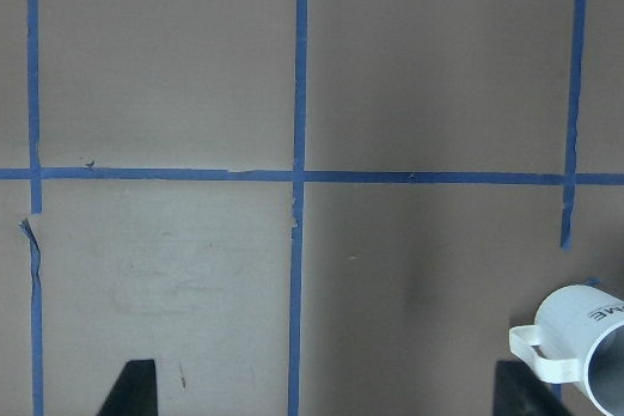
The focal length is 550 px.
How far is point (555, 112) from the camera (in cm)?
48.3
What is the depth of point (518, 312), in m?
0.497
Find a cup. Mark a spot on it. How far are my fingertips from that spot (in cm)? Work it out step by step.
Where the fingertips would meet: pixel (321, 374), depth ≈ 16.0 cm
Cup: pixel (598, 341), depth ≈ 40.0 cm
Ahead = object depth − fingertip depth = 40.0 − 16.0 = 24.0 cm
Right of the fingertips ≈ 21.9 cm
Down from the fingertips ≈ 6.3 cm
Distance = √(ahead² + right² + down²) = √(24.0² + 21.9² + 6.3²) = 33.1 cm
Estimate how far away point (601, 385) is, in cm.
45.4
